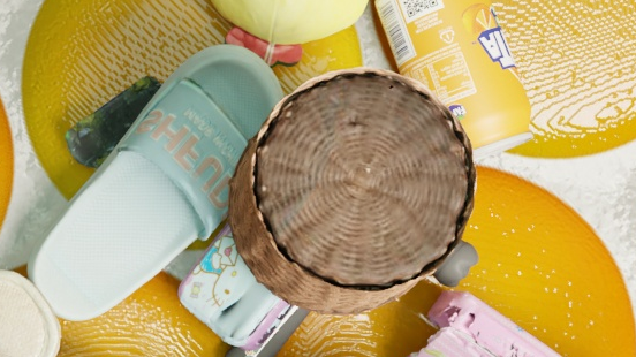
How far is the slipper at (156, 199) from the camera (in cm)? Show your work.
Edges: (264, 60), (62, 319)
True span parallel to the image plane ≈ 24.2 cm
Span in pixels = sqrt((264 - 62)^2 + (319 - 60)^2) = 328 px
Focal length ≈ 1060 px
Distance = focal length * true span / span in pixels = 1060 * 24.2 / 328 = 78.2 cm
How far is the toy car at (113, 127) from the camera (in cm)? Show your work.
Edges: (149, 76), (76, 161)
True span parallel to the image plane ≈ 8.8 cm
Span in pixels = sqrt((149 - 76)^2 + (161 - 76)^2) = 112 px
Distance = focal length * true span / span in pixels = 1060 * 8.8 / 112 = 83.3 cm
